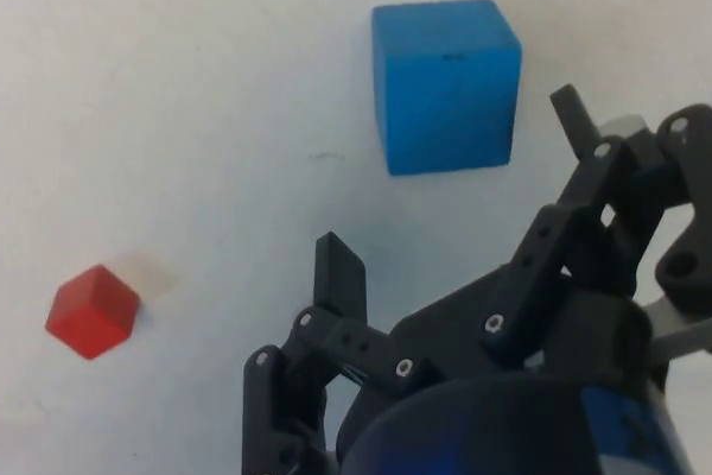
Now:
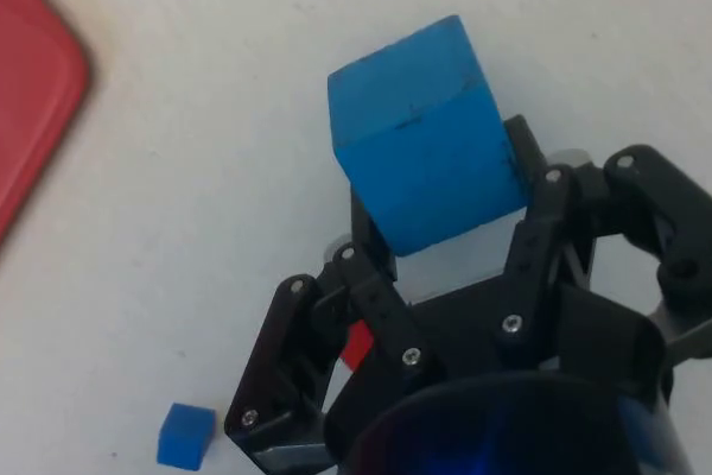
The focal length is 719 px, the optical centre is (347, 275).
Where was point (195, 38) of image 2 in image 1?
out of view
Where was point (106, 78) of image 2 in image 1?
out of view
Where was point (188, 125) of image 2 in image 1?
out of view
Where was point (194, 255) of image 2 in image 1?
out of view
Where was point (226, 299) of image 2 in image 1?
out of view
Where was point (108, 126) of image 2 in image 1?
out of view
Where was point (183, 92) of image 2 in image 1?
out of view
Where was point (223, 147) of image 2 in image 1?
out of view
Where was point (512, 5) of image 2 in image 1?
out of view
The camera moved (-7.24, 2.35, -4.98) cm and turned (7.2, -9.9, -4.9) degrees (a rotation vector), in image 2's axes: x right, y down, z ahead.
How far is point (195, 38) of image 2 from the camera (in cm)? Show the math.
Same point in image 1: out of view, so can't triangulate
Depth by eye ≈ 35.1 cm
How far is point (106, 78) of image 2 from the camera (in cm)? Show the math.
Same point in image 1: out of view, so can't triangulate
Depth by eye ≈ 36.6 cm
